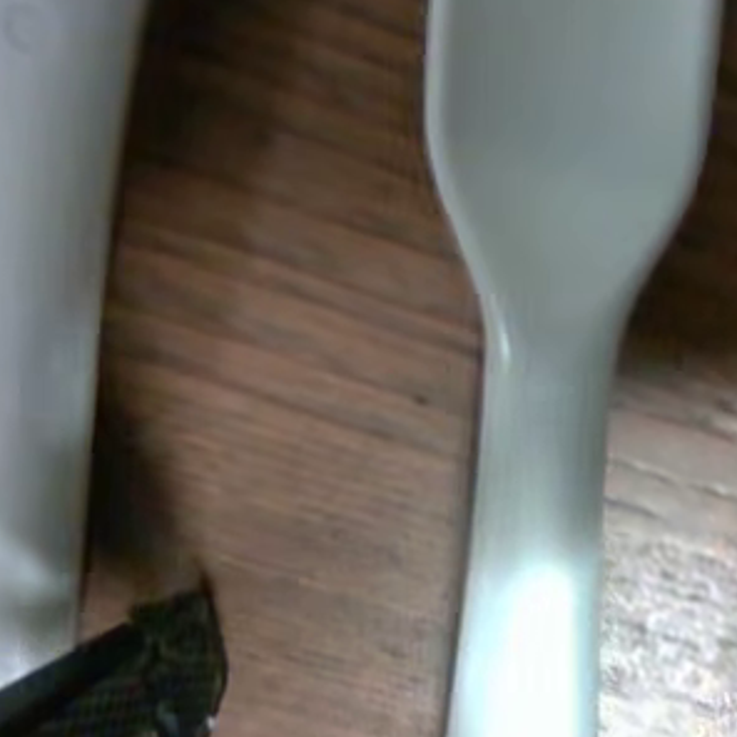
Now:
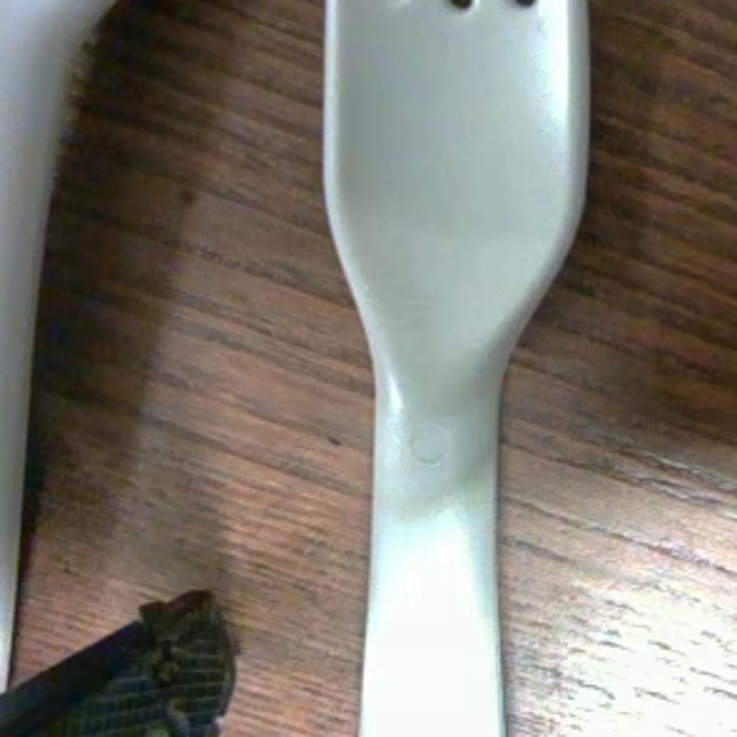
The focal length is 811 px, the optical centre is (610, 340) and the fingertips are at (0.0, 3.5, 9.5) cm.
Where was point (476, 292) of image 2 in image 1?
[596, 247]
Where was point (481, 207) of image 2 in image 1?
[603, 154]
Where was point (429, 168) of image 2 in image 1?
[547, 109]
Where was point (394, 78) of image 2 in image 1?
[511, 8]
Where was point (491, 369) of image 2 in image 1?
[610, 330]
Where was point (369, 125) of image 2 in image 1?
[482, 61]
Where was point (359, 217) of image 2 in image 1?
[468, 163]
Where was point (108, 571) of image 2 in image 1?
[174, 538]
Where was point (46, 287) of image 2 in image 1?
[113, 245]
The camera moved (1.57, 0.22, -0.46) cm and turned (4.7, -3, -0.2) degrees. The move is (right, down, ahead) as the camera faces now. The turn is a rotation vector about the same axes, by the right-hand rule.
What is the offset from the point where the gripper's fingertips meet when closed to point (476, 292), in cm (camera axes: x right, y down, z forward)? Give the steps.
Same point in image 1: (596, 247)
Lens distortion: small
Without the rotation = (596, 247) rotated by (-4.7, 3, 0.2) degrees = (639, 314)
Parallax in x = 639 − 476 = 163 px
Pixels from centre = 639 − 610 = 29 px
Depth = (focal length × move right − pixels from centre × move ahead) ÷ parallax = (811 × 1.57 − 29 × (-0.46)) ÷ 163 = (1273.27 − (-13.34)) ÷ 163 = 1286.61 ÷ 163 = 7.9 cm
Right of the camera = (x − centre x) × depth ÷ focal length = (476 − 610) × 7.9 ÷ 811 = -1.3 cm
Down from the camera = (y − centre y) × depth ÷ focal length = (292 − 340) × 7.9 ÷ 811 = -0.5 cm
Offset = (right, down, depth) − fingertips = (-1.3, -0.5, 7.9) − (0.0, 3.5, 9.5) = (-1.3, -4.0, -1.6) cm
Would closing now pinch that exact spot? no
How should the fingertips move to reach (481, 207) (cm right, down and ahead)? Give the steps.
Same point in image 1: (603, 154)
Lens distortion: small
Without the rotation = (603, 154) rotated by (-4.7, 3, 0.2) degrees = (646, 223)
Parallax in x = 646 − 481 = 165 px
Pixels from centre = 646 − 610 = 36 px
Depth = (focal length × move right − pixels from centre × move ahead) ÷ parallax = (811 × 1.57 − 36 × (-0.46)) ÷ 165 = (1273.27 − (-16.56)) ÷ 165 = 1289.83 ÷ 165 = 7.8 cm
Right of the camera = (x − centre x) × depth ÷ focal length = (481 − 610) × 7.8 ÷ 811 = -1.2 cm
Down from the camera = (y − centre y) × depth ÷ focal length = (207 − 340) × 7.8 ÷ 811 = -1.3 cm
Offset = (right, down, depth) − fingertips = (-1.2, -1.3, 7.8) − (0.0, 3.5, 9.5) = (-1.2, -4.8, -1.7) cm
Would closing now pinch that exact spot? no
